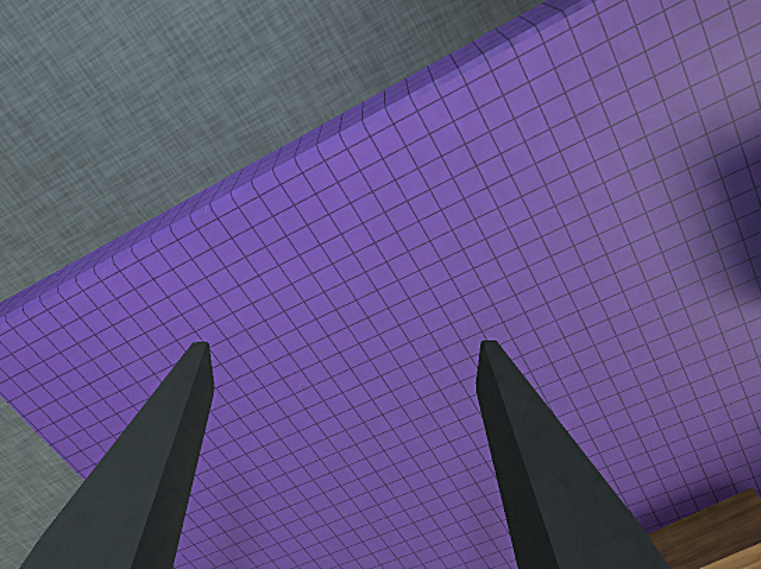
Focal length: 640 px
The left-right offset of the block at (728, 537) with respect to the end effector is 6 in to the right.
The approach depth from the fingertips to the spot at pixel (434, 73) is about 3 in.
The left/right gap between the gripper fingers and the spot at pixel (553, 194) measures 3 in to the right.
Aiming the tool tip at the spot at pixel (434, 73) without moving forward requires 1 in to the right and 2 in up.
